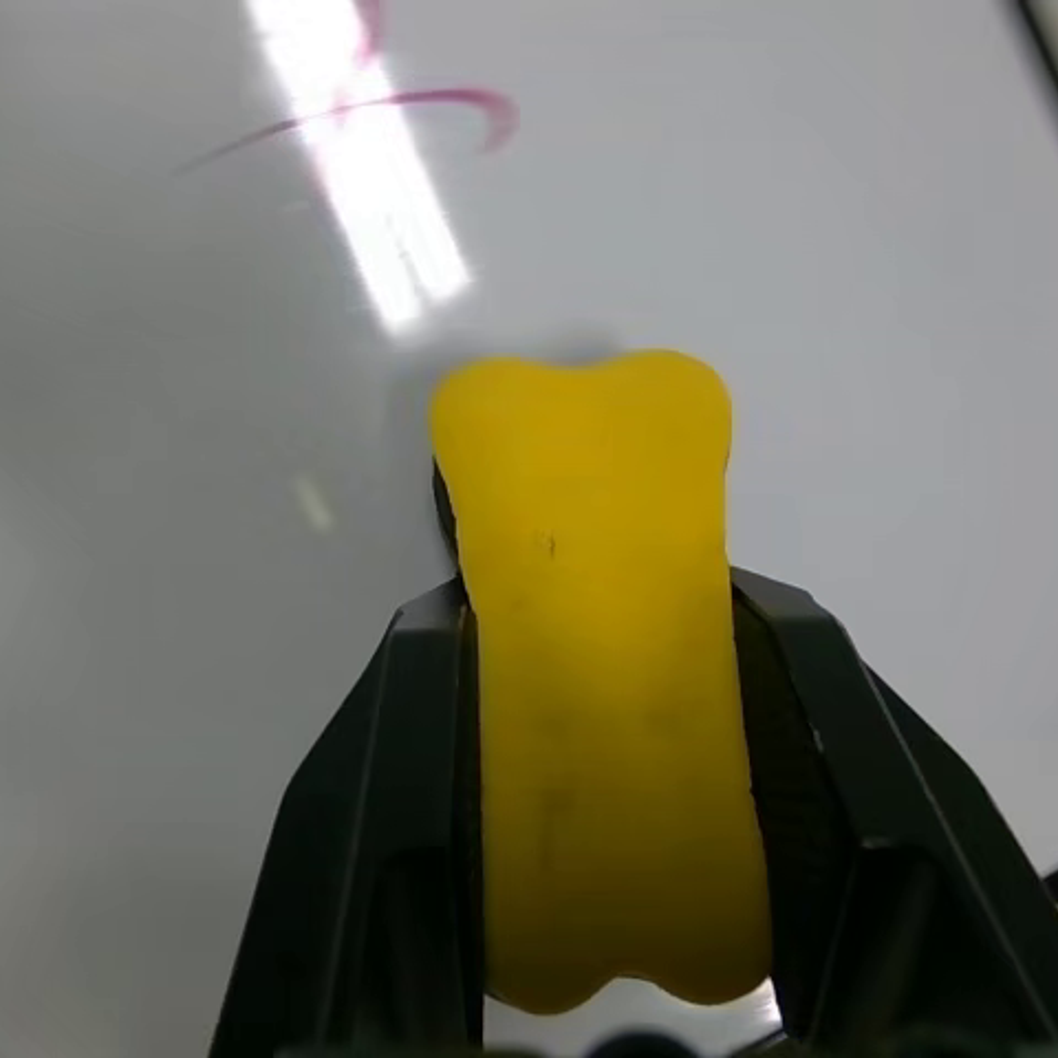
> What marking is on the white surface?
A curved pinkish-red stroke
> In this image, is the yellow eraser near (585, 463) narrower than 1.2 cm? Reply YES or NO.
NO
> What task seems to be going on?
The gripper seems to be wiping marks off a whiteboard with a yellow eraser.
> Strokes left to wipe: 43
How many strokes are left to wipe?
43 strokes
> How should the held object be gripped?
Firmly by its sides
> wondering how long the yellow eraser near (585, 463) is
5.9 cm
